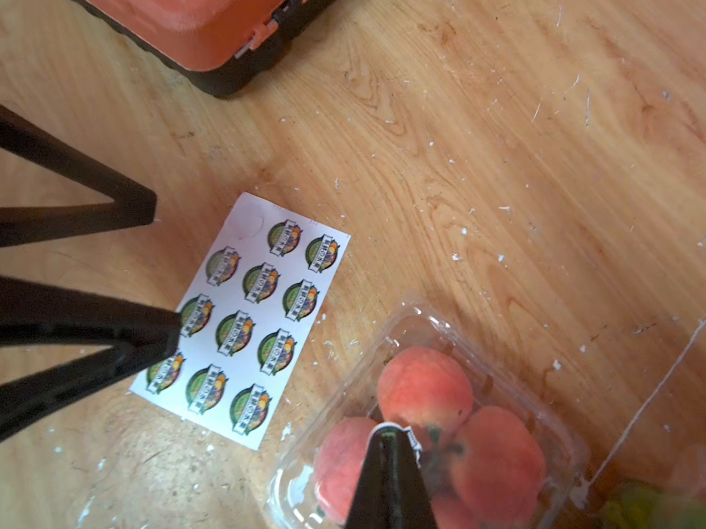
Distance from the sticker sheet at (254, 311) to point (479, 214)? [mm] They're about 149 mm apart.
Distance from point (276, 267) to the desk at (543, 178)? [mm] They're about 183 mm apart.
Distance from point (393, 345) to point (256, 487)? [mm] They're about 93 mm apart.
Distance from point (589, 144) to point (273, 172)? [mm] They're about 221 mm apart.
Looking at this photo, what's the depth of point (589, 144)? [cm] Its depth is about 21.8 cm.
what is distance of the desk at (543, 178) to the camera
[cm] Roughly 21.3 cm from the viewpoint.
